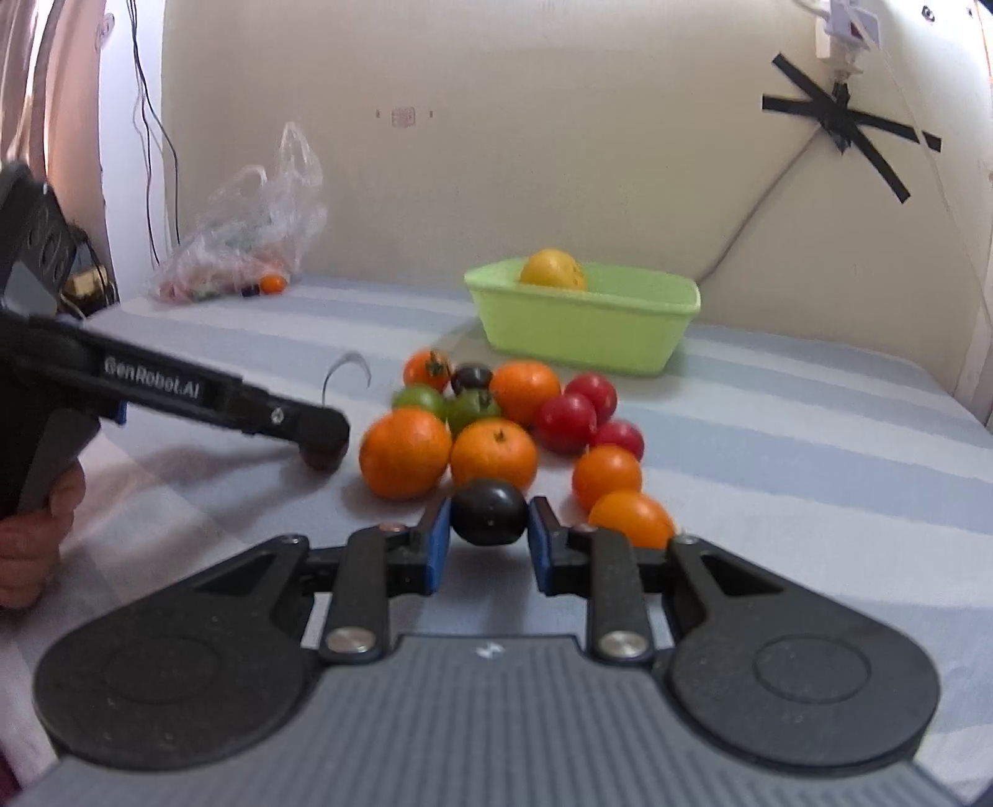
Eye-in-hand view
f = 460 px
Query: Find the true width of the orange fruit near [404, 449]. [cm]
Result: Just about 3.7cm.
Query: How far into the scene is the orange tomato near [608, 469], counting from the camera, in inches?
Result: Depth: 7.0in.
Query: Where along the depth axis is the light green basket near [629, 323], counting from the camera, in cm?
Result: Somewhere near 28.6cm.
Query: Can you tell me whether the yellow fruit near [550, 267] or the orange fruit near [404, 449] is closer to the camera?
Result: Should be the orange fruit.
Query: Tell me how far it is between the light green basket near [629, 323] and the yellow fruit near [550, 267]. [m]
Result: Estimated: 0.132m.
